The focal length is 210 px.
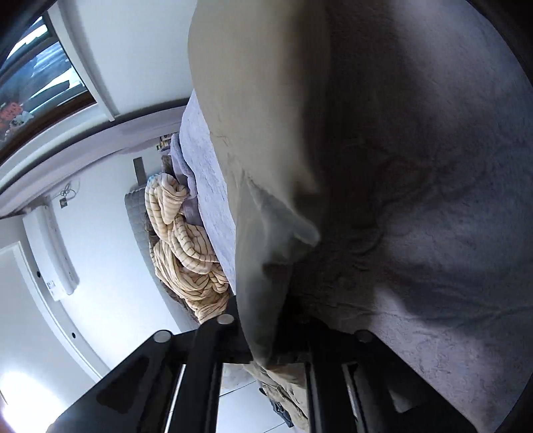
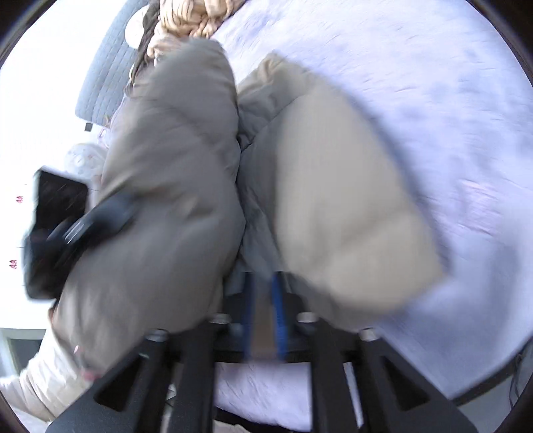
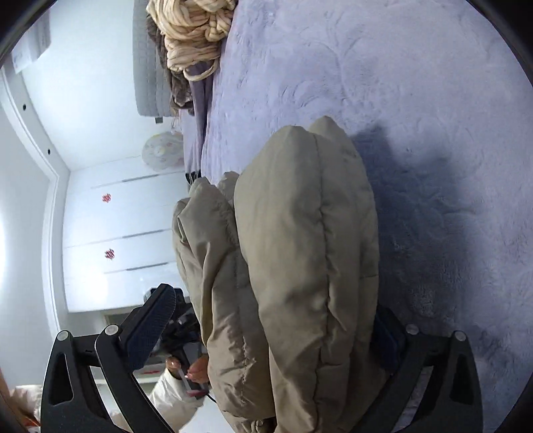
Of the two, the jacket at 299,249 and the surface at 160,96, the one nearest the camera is the jacket at 299,249.
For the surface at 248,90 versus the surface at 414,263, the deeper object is the surface at 248,90.
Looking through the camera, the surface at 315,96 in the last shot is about 0.13 metres away.
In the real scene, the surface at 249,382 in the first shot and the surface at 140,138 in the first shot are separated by 2.85 metres, point to point.
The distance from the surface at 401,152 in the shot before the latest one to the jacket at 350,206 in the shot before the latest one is 0.06 metres.
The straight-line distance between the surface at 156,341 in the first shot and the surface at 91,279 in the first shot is 2.18 metres.
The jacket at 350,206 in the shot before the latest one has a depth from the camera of 0.11 metres.
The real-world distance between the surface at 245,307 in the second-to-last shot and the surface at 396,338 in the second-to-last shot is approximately 0.09 metres.
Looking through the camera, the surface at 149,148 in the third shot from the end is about 1.62 metres away.
